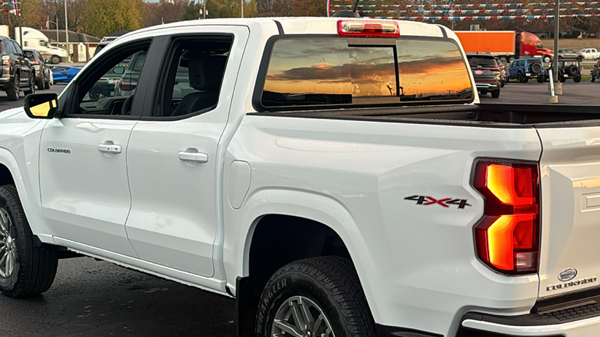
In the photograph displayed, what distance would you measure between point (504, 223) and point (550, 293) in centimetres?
35

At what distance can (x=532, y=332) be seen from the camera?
10.9 feet

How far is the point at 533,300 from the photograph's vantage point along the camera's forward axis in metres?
3.41

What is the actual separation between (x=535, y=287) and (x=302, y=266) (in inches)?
46.1

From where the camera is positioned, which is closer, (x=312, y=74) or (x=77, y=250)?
(x=312, y=74)

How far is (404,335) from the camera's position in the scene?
372 cm

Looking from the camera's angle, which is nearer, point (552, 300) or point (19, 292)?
point (552, 300)

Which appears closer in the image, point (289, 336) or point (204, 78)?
point (289, 336)

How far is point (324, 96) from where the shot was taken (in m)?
5.08

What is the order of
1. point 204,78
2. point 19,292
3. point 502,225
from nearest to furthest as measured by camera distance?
point 502,225
point 204,78
point 19,292

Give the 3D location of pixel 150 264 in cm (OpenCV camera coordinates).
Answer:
(-84, 54, 534)

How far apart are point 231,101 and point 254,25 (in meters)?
0.46

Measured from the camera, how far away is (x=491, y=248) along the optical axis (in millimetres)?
3366

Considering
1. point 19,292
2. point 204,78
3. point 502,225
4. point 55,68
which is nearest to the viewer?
point 502,225

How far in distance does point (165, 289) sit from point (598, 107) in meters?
3.41

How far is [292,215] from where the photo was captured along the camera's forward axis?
4220 millimetres

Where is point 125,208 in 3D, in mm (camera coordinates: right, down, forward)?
(-995, 228, 5462)

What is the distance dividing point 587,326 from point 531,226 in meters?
0.44

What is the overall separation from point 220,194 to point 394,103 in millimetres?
1272

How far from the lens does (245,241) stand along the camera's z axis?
4534 millimetres

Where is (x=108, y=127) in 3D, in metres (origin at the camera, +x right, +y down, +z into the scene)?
(-1.13, -0.24, 5.64)

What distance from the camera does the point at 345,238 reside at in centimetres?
394

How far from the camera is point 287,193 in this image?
13.9ft
